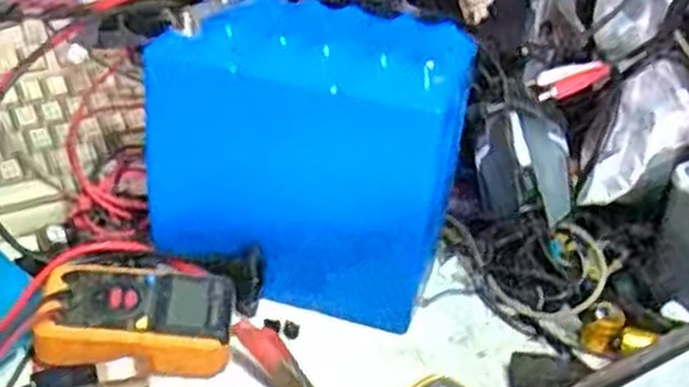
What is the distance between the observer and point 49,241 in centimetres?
61.1

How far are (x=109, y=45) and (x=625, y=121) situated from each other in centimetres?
36.4

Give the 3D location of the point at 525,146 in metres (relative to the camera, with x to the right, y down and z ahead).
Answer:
(0.119, -0.031, 0.627)

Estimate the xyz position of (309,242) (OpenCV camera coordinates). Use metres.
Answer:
(-0.022, 0.031, 0.581)

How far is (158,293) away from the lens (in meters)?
0.551

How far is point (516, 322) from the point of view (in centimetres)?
61.8

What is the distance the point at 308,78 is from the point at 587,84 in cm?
21.1

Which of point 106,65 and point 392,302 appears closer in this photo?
point 392,302

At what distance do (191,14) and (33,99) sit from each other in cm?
17.3

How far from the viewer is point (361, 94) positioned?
1.706 ft

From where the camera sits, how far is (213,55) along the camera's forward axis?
53.6 cm

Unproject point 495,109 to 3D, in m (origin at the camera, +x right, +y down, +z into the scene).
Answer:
(0.100, -0.056, 0.632)

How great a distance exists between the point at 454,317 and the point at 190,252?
0.177 meters

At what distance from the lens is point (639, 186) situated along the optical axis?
0.632 m

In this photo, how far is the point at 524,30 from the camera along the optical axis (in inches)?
27.29

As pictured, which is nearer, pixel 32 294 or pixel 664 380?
pixel 664 380

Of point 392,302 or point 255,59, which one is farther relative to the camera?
point 392,302

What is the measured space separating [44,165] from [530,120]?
0.341 m

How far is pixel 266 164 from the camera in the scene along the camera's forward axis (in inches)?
22.07

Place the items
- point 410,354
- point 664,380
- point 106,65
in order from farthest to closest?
1. point 106,65
2. point 410,354
3. point 664,380

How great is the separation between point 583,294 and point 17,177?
1.290 ft

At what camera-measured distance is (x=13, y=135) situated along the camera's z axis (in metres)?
0.651

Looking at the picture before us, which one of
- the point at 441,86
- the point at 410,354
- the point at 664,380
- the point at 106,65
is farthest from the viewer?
the point at 106,65
